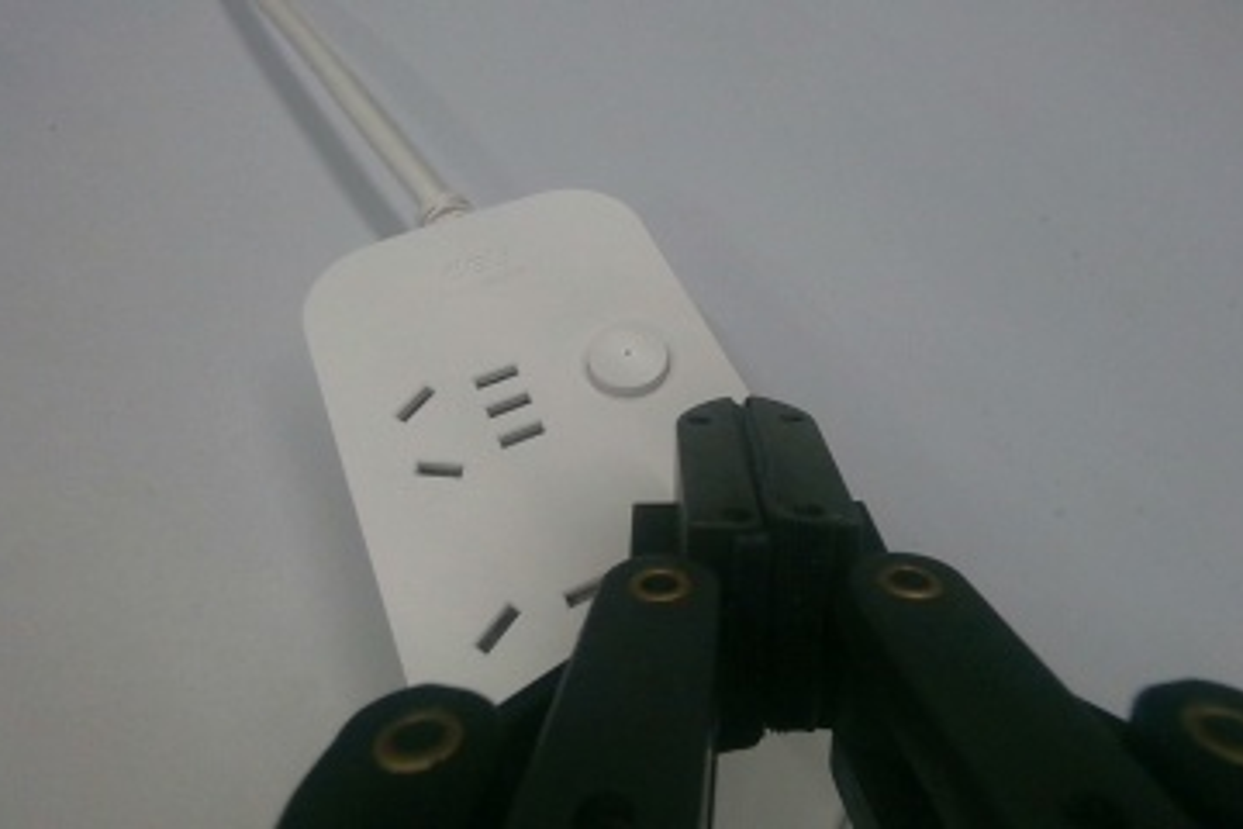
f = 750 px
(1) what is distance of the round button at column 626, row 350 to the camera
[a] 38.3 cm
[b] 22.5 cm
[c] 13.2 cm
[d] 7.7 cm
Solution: c
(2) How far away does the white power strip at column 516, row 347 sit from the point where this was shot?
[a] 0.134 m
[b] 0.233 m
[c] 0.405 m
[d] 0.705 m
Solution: a
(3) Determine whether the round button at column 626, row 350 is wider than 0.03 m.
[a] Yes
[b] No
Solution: b
